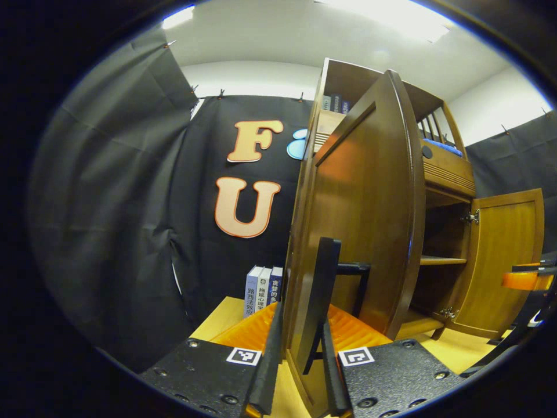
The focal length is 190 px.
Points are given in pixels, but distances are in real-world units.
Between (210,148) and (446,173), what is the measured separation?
3.434ft

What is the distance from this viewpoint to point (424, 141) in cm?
36.8

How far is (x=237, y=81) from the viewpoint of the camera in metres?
1.089

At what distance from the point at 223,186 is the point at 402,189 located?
875 millimetres

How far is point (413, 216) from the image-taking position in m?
0.081

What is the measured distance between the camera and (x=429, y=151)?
323mm

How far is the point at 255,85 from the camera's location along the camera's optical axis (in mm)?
1056

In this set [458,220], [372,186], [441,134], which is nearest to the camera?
[372,186]

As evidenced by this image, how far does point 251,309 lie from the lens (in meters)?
0.504

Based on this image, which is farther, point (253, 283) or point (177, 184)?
point (177, 184)

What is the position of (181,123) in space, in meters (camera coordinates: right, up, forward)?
(-0.572, 0.545, 0.853)

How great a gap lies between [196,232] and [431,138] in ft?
4.171

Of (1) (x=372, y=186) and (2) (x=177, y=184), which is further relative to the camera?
(2) (x=177, y=184)

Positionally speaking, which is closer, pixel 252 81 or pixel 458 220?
pixel 458 220

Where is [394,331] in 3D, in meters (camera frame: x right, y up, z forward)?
(0.066, -0.084, 0.071)

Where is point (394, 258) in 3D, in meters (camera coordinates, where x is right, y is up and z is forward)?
(0.067, -0.033, 0.089)

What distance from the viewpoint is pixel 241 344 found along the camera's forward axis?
0.067 metres

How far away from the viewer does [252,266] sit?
33.88 inches

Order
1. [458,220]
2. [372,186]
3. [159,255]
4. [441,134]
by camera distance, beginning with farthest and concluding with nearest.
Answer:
[159,255] > [441,134] > [458,220] > [372,186]

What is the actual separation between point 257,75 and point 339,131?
1389mm

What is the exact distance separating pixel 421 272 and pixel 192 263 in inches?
42.68

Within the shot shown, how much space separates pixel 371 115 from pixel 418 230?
0.431 ft

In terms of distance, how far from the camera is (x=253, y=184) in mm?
871
